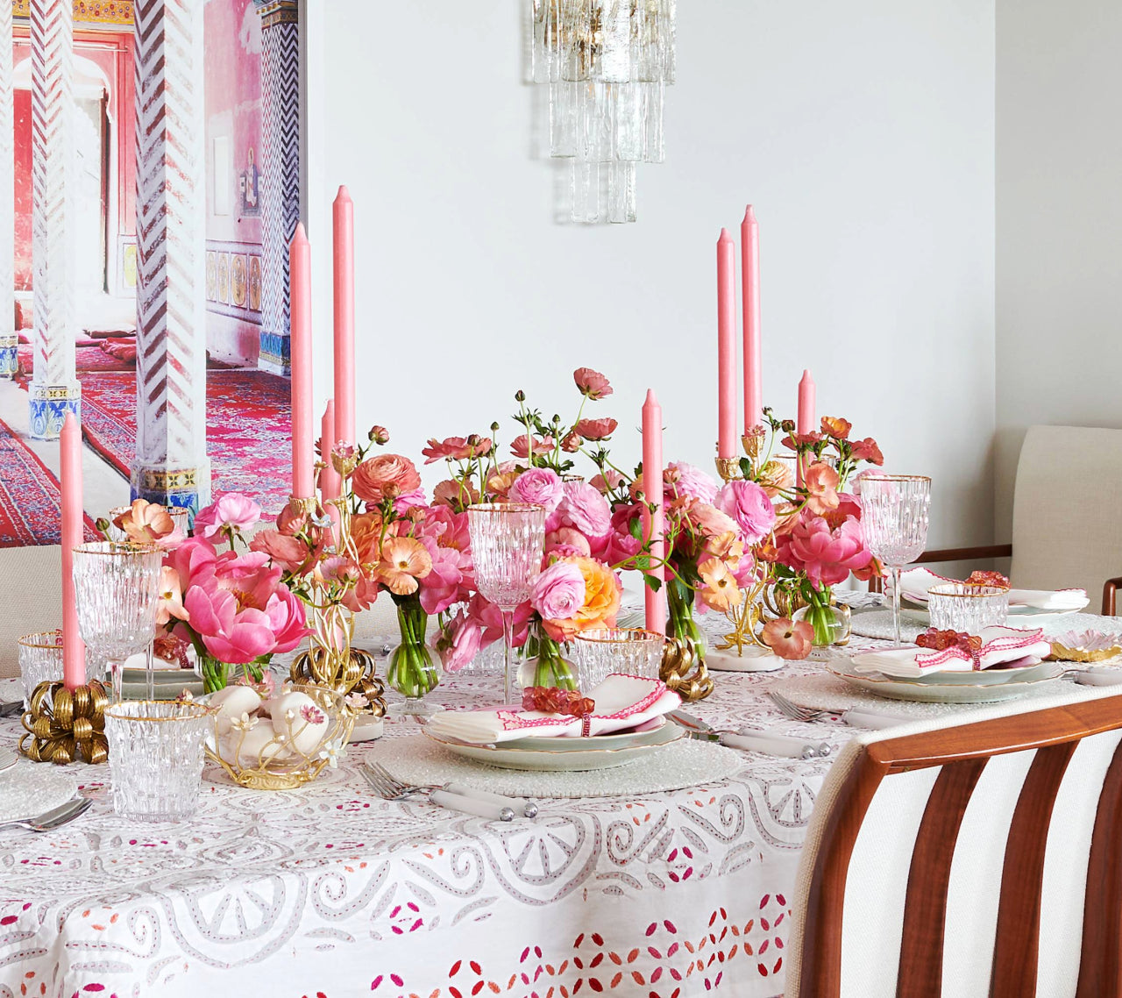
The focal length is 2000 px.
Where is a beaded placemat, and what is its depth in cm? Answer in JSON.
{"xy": [562, 785], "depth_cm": 198.0}
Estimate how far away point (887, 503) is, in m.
2.559
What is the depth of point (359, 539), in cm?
223.3
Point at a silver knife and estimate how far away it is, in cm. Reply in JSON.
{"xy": [737, 736], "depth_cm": 218.1}
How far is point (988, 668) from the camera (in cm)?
238.4
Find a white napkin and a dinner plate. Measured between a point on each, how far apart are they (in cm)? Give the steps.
White napkin: pixel (604, 720), depth ≈ 205.1 cm
Dinner plate: pixel (564, 750), depth ≈ 202.2 cm
Gap in the image plane ≈ 4.9 cm
Depth gap = 205.1 - 202.2 = 2.9 cm
Distance = sqrt(gap in the image plane^2 + depth gap^2) = sqrt(4.9^2 + 2.9^2) = 5.7 cm
